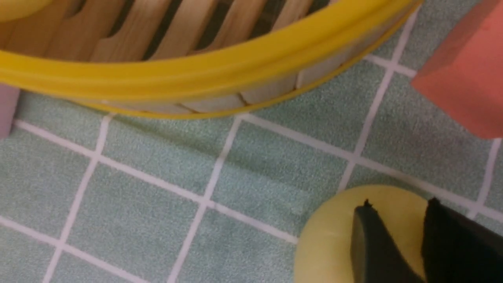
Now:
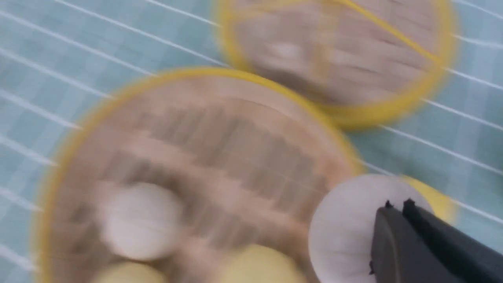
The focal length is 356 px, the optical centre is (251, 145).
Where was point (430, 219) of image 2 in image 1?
on the gripper
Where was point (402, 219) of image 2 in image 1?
on the gripper
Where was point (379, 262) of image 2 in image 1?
on the gripper
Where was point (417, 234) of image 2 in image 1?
on the gripper
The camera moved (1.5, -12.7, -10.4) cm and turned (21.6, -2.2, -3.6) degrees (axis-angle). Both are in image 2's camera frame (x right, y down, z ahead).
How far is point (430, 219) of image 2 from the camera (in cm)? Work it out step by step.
In image 1: it moves with the camera, so can't triangulate
Estimated depth ≈ 10.6 cm
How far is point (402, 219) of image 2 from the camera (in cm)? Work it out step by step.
In image 1: it moves with the camera, so can't triangulate
Estimated depth ≈ 10.7 cm
